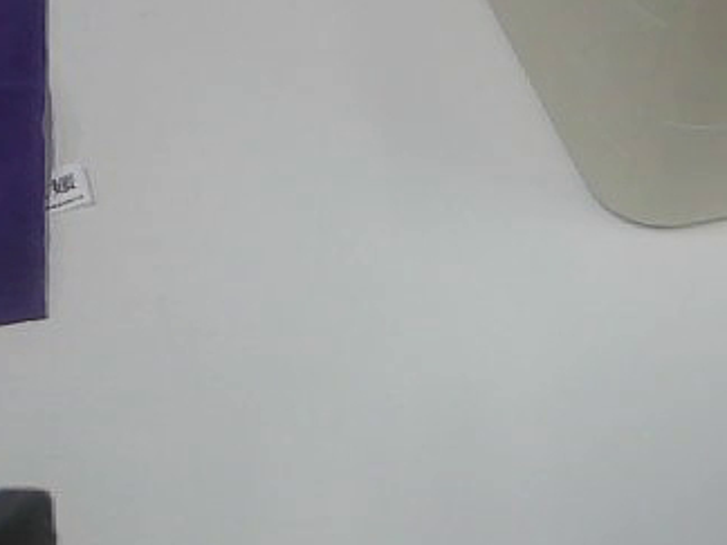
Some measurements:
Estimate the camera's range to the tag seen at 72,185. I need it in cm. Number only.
47.9

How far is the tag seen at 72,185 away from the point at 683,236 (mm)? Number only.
254

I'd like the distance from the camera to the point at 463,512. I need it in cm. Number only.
37.8

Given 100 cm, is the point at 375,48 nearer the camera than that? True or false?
True

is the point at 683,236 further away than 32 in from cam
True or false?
False

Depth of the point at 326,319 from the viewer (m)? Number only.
0.431

